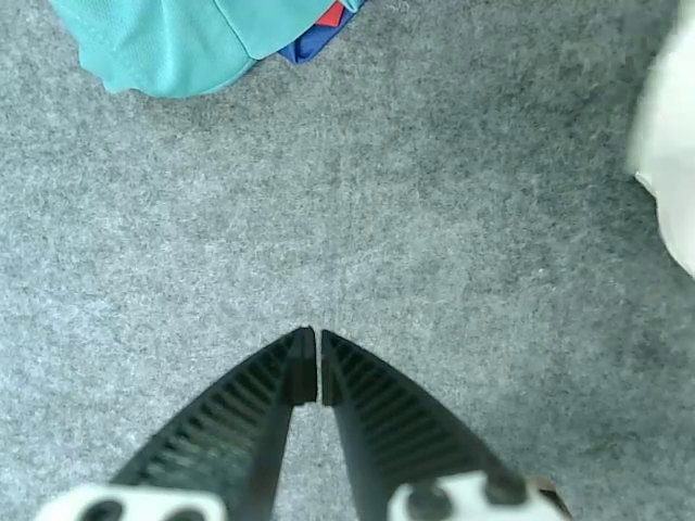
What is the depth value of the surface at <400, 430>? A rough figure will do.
That's 4 inches.
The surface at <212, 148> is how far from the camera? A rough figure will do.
I'd say 8 inches.
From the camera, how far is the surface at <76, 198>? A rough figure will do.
Roughly 9 inches.
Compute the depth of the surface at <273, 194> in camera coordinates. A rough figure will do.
9 inches, roughly.
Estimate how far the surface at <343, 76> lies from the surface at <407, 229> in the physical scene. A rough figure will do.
Just about 3 inches.
